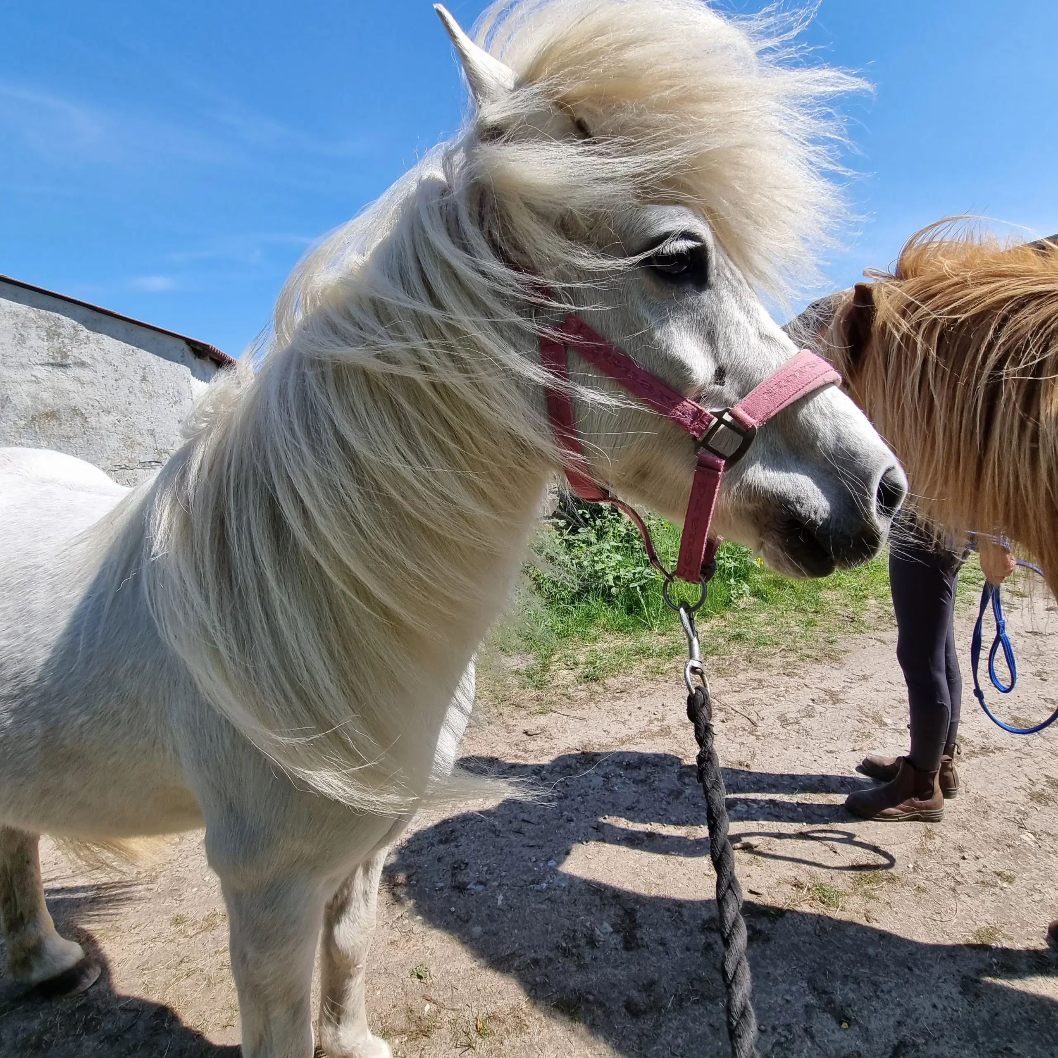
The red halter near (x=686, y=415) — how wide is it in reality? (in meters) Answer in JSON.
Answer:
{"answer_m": 0.226}
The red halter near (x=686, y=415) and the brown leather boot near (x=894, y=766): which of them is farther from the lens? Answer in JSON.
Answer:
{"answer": "brown leather boot"}
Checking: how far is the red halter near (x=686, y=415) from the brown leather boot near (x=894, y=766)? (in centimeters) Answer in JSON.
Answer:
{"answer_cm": 143.6}
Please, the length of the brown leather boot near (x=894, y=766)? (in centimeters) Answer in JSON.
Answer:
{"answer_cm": 24.5}
